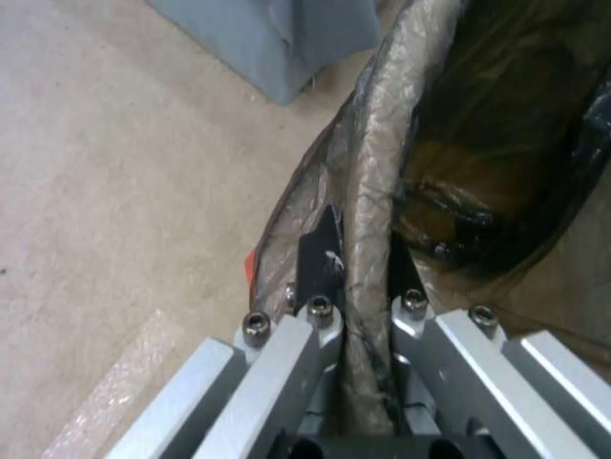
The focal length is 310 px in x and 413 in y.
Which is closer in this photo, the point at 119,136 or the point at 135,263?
the point at 135,263

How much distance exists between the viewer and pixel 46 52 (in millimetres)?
577

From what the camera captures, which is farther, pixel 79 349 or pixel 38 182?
pixel 38 182

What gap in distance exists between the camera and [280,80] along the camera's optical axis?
0.535m

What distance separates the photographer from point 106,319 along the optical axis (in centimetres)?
40.3

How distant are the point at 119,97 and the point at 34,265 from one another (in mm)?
256

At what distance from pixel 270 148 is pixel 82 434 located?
1.286 feet

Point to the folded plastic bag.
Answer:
(370, 210)

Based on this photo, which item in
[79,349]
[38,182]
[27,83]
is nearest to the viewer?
[79,349]

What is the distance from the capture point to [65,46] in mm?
588

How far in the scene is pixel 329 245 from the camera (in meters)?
0.118

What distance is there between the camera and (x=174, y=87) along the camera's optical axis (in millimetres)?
577

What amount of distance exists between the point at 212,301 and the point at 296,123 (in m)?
0.288

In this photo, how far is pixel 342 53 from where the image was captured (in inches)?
18.23

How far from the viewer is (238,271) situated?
45.3cm

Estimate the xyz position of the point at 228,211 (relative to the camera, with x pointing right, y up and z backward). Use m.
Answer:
(-0.119, 0.028, -0.488)

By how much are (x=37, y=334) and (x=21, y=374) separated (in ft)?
0.119

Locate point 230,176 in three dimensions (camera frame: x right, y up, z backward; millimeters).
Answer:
(-123, 72, -514)
